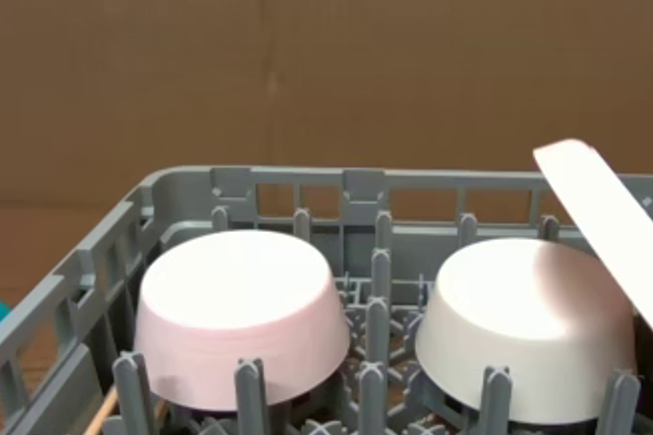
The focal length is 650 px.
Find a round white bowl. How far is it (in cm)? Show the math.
Position in the image: (530, 316)
Edges: (430, 300), (634, 361)
Apparent size = √((634 − 430)² + (361 − 300)²) = 213 px
Real size ≈ 10.4 cm
Distance = focal length × real size / apparent size = 650 × 10.4 / 213 = 31.7 cm
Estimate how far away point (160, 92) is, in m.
0.613
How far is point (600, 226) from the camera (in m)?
0.247
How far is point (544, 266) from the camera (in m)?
0.346
